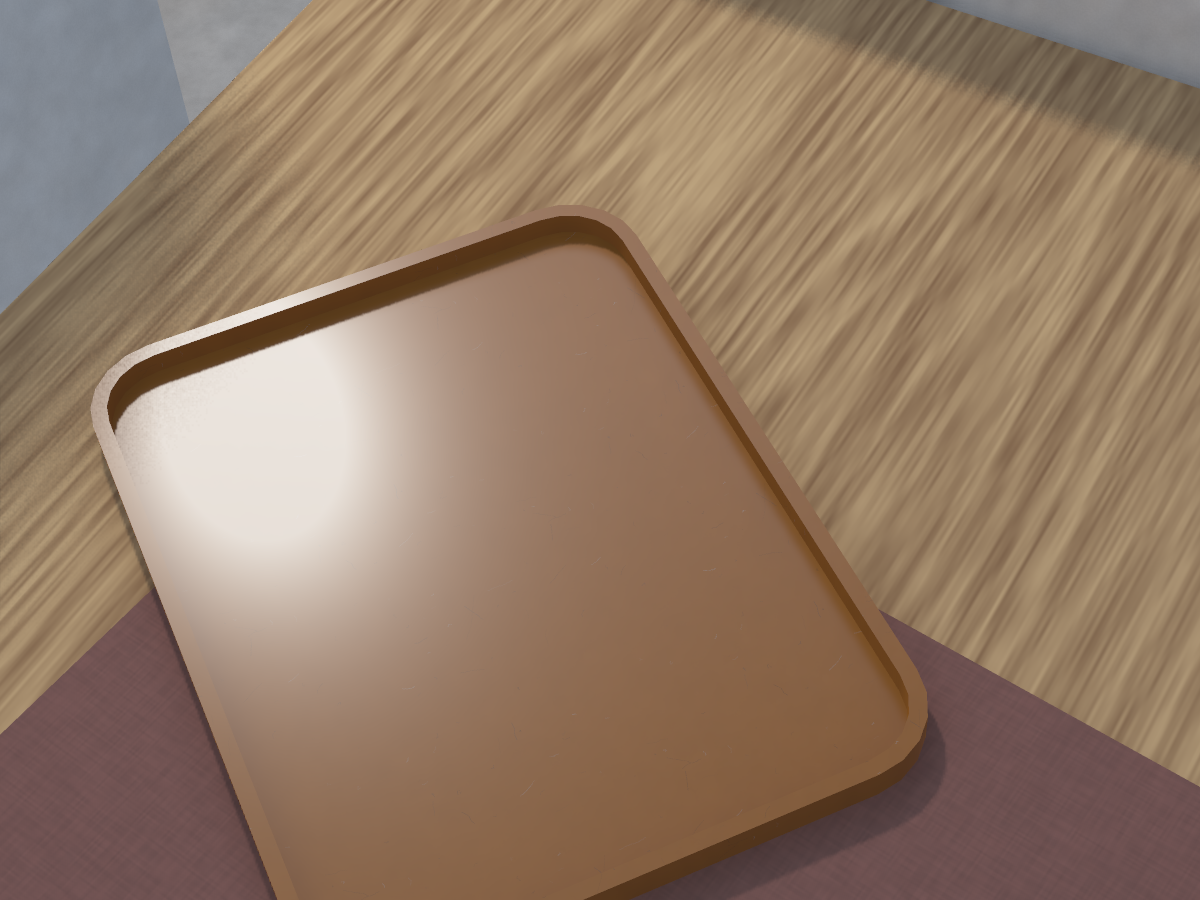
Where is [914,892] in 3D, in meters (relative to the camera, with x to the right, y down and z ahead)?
(0.093, 0.131, 0.668)

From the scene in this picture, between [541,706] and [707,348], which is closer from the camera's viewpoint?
[541,706]

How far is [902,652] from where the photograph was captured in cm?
70.8

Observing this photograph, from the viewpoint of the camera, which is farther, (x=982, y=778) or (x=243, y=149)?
(x=243, y=149)

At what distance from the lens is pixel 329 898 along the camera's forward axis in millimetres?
674

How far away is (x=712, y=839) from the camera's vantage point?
0.670 meters

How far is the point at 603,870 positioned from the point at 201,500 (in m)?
0.201

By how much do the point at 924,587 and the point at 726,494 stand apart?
74mm

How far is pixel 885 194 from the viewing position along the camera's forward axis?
85.5 centimetres

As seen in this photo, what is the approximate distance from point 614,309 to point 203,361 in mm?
150

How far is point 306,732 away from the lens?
0.711 meters

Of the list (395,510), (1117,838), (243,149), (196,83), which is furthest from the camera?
(196,83)

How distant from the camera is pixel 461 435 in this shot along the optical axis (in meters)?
0.785

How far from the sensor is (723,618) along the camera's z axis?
0.730 meters

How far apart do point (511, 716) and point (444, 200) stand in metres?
0.239

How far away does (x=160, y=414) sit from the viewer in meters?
0.799

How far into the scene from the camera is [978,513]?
29.80 inches

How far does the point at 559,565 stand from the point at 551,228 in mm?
154

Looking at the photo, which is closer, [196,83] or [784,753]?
[784,753]

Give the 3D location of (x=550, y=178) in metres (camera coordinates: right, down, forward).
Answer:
(-0.019, -0.105, 0.870)

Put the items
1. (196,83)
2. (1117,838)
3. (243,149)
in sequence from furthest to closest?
(196,83) > (243,149) > (1117,838)

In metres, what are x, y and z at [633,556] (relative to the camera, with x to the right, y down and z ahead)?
(0.011, 0.035, 0.748)

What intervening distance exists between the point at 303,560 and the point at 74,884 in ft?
0.434
